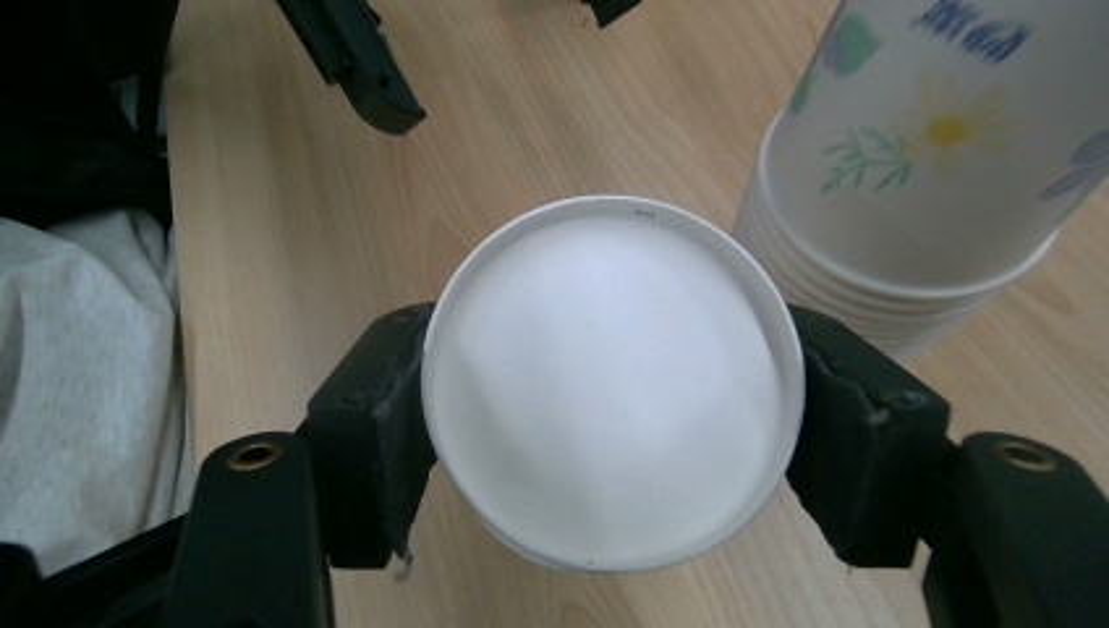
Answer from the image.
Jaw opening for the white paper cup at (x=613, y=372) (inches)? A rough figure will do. I'd put it at 2 inches.
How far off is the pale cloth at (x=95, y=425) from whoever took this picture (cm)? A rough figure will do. Looks like 22 centimeters.
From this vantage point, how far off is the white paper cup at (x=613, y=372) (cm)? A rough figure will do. About 8 centimeters.
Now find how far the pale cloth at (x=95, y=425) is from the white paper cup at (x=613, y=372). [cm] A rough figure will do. Straight line: 23 centimeters.
